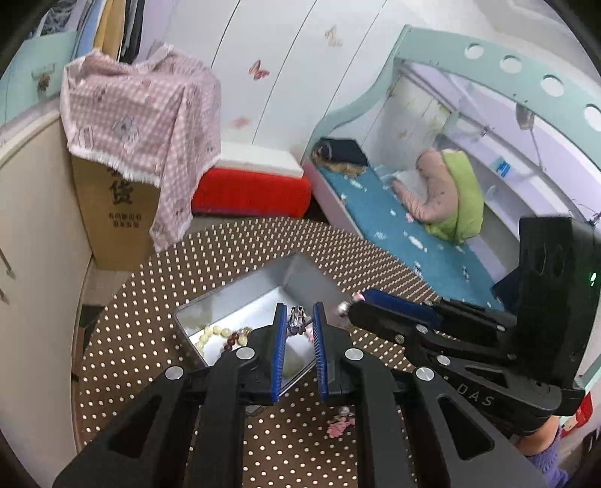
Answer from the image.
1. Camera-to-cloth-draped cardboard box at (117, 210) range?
671 mm
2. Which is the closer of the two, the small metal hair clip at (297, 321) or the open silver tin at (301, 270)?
the small metal hair clip
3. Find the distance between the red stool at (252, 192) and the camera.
1249 mm
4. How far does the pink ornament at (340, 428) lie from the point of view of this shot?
182 mm
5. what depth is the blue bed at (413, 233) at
1256 mm
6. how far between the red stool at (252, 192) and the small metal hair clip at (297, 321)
1210 mm
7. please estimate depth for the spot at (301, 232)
380 mm
